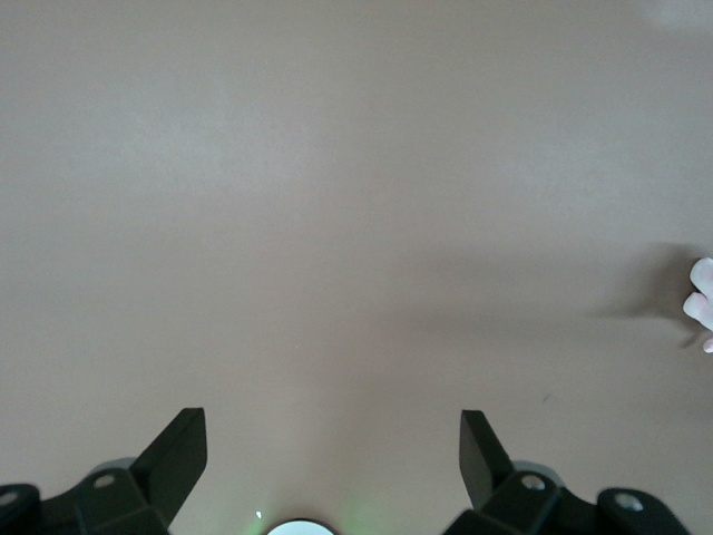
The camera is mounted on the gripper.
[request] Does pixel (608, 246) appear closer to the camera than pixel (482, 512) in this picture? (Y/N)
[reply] N.
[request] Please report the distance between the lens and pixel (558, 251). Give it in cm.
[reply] Approx. 65.5 centimeters.
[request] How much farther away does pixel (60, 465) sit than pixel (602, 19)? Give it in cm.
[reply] Approx. 9.9 centimeters.
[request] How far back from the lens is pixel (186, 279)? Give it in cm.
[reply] Approx. 64.8 centimeters.
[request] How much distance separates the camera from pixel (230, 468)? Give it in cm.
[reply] Approx. 70.7 centimeters.
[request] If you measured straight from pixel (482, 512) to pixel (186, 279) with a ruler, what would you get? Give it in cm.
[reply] Approx. 62.9 centimeters.
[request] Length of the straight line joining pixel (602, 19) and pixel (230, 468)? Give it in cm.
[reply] Approx. 88.0 centimeters.
